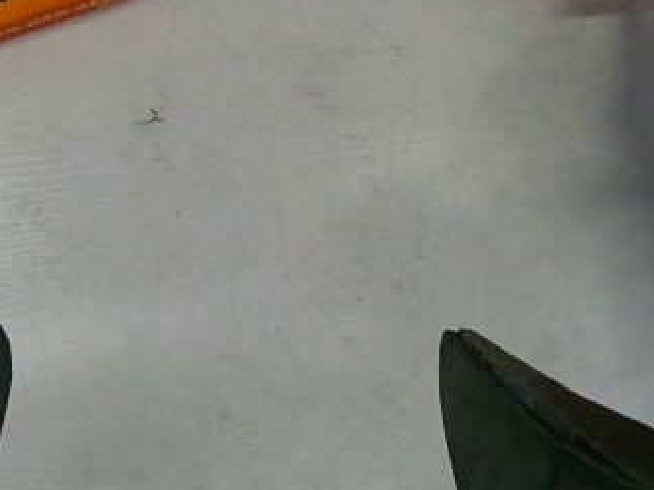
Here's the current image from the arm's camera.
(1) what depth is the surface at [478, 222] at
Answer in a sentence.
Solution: The distance from the camera to the surface at [478, 222] is 17.3in.
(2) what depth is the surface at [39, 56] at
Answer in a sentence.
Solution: The distance from the camera to the surface at [39, 56] is 13.5in.
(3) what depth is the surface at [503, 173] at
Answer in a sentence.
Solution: The distance from the camera to the surface at [503, 173] is 17.7in.
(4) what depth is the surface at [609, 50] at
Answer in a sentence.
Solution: The distance from the camera to the surface at [609, 50] is 19.4in.
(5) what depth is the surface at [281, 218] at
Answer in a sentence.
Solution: The distance from the camera to the surface at [281, 218] is 15.3in.
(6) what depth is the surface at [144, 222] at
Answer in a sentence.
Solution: The distance from the camera to the surface at [144, 222] is 14.1in.
